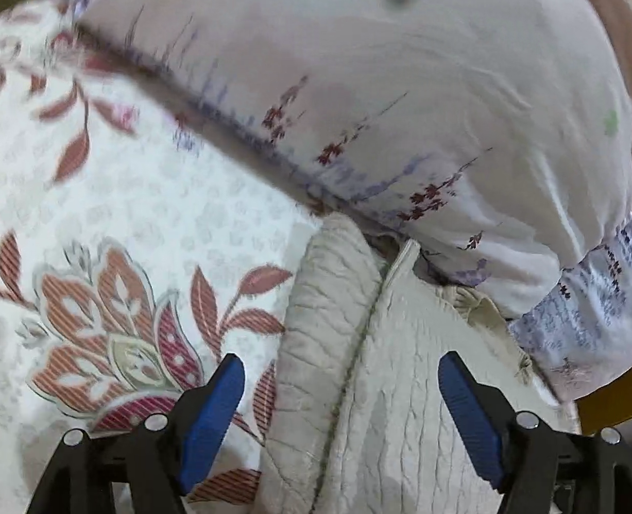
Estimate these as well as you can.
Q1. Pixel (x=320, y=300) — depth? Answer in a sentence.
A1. From where the picture was taken, pixel (x=320, y=300) is about 15.5 cm away.

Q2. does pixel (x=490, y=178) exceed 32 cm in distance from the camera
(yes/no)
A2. No

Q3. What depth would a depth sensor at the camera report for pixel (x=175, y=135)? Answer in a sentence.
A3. From the look of it, pixel (x=175, y=135) is 16.7 cm from the camera.

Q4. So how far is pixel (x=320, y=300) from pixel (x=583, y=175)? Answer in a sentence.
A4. The distance separating pixel (x=320, y=300) and pixel (x=583, y=175) is roughly 21.0 cm.

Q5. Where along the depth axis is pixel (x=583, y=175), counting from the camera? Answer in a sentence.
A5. Looking through the camera, pixel (x=583, y=175) is about 16.6 cm away.

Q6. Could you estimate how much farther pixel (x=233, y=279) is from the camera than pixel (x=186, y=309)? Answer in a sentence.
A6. Taking pixel (x=186, y=309) as the reference, pixel (x=233, y=279) is farther away by 2.4 cm.

